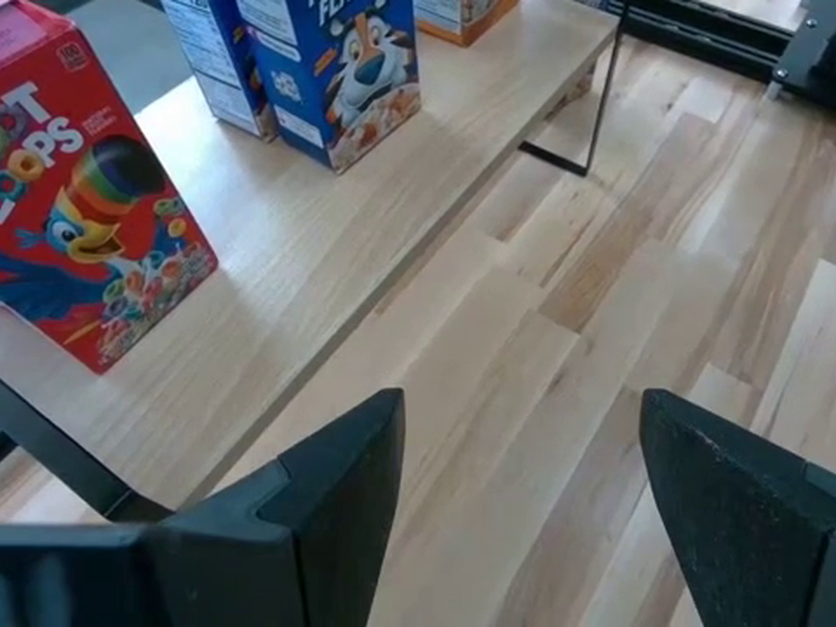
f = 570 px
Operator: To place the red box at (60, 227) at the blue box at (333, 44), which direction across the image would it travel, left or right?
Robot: Right.
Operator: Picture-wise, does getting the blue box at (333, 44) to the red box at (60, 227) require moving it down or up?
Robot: Down.
